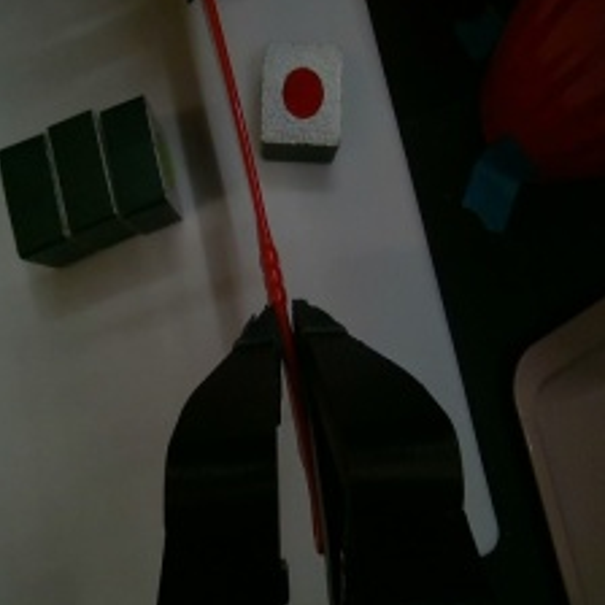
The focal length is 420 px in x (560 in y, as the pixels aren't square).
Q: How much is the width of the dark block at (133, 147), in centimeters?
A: Best guess: 2.1 cm.
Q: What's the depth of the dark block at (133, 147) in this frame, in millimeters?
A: The dark block at (133, 147) sits about 159 mm away.
